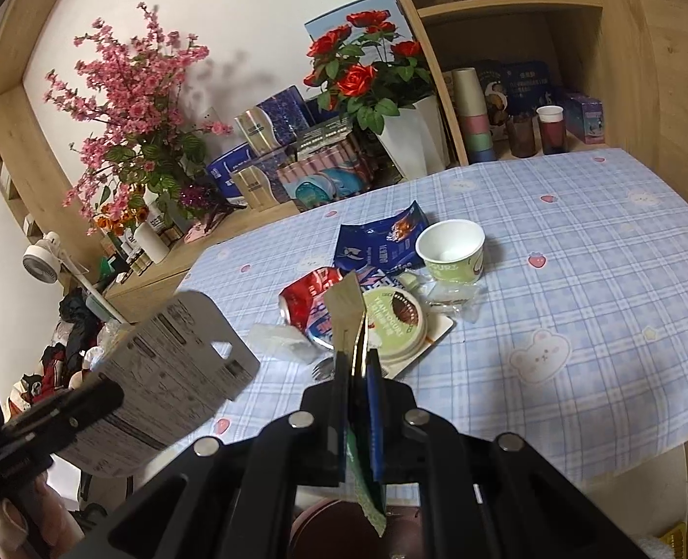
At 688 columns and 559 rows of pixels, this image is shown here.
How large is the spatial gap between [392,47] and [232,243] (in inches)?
25.72

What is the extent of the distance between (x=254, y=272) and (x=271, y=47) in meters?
0.777

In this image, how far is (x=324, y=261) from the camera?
533mm

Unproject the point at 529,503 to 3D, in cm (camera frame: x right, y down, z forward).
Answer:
(3.9, 4.8, 4.2)

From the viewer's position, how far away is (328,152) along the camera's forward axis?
64.5 cm

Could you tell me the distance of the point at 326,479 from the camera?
65 millimetres

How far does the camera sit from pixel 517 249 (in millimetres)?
361

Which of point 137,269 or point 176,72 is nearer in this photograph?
point 176,72

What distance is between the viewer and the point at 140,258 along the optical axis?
49.39 inches

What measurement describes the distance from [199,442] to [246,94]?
115.0 centimetres

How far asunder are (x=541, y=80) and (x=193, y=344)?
98.5cm

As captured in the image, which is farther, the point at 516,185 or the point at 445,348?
the point at 516,185

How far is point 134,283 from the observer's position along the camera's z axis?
1.246m

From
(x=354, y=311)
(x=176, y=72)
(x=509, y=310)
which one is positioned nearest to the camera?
(x=354, y=311)

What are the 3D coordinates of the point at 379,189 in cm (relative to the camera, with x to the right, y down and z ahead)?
(8.0, -20.5, 66.5)

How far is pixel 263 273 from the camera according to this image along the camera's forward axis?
59.6cm

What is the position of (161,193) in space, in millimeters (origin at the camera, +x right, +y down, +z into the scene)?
(-788, -375, 1094)

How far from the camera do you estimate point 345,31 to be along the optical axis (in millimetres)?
478

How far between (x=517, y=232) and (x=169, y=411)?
1.507 ft

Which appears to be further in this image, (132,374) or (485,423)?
(485,423)

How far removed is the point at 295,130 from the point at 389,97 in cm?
38.7

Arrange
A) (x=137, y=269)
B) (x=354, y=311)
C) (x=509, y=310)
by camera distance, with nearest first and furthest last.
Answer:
(x=354, y=311), (x=509, y=310), (x=137, y=269)

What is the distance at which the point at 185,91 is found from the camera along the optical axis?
91.2 cm
